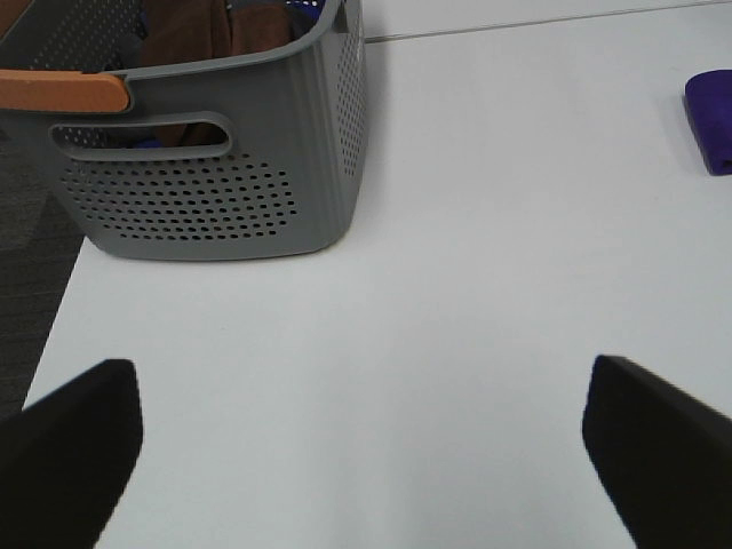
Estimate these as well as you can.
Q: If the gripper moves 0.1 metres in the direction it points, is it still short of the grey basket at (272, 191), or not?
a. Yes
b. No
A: a.
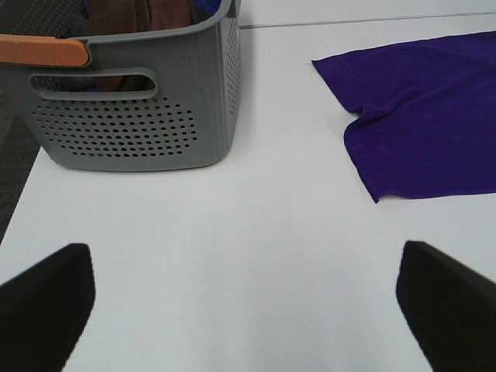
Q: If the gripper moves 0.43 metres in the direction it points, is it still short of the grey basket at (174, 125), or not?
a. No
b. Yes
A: a.
